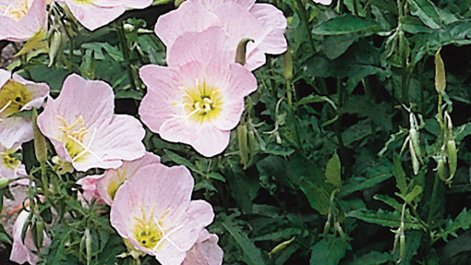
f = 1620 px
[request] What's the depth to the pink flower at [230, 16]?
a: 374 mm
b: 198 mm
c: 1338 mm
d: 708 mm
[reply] d
